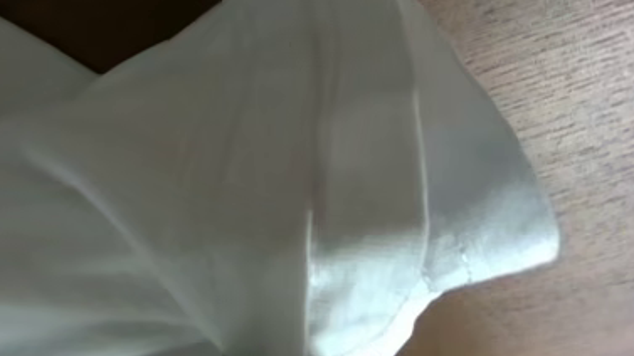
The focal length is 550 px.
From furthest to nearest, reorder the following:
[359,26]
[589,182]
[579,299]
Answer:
[579,299]
[589,182]
[359,26]

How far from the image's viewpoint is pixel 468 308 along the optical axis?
0.250m

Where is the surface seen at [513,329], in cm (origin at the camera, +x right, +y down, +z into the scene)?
(9.0, 7.0, 26.1)

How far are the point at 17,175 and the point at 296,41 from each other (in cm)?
10.9

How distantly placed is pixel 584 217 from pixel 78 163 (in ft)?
0.635

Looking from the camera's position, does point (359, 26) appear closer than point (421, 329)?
Yes

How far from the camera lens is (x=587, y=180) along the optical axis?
0.707ft

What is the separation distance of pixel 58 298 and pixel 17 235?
2.8 cm

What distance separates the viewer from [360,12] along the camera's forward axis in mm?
162

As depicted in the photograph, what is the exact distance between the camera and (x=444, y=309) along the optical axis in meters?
0.250

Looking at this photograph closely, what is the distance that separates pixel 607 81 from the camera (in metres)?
0.193

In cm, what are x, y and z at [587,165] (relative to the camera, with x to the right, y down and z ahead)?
(10.1, -0.5, 21.2)

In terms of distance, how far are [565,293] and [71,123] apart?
0.216 m

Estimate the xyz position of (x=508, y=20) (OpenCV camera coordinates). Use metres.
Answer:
(0.061, -0.050, 0.177)

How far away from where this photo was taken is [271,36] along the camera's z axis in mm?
165

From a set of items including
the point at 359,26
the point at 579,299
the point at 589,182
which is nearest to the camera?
the point at 359,26

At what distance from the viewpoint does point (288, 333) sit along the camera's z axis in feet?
0.284

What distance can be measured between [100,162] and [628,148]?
0.189 metres

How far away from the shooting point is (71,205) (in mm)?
186

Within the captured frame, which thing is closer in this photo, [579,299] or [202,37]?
[202,37]

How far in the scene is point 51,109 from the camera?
176 mm

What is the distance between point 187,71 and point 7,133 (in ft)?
0.224
